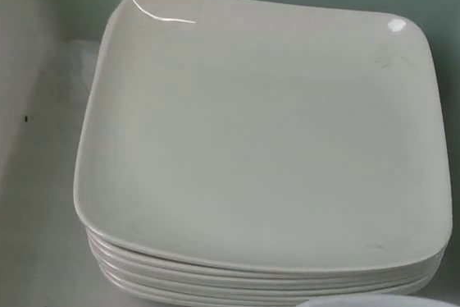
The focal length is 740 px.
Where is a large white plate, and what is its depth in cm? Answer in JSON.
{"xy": [261, 166], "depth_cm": 48.3}
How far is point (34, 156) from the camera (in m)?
0.544
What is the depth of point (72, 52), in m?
0.610
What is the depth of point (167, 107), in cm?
49.5
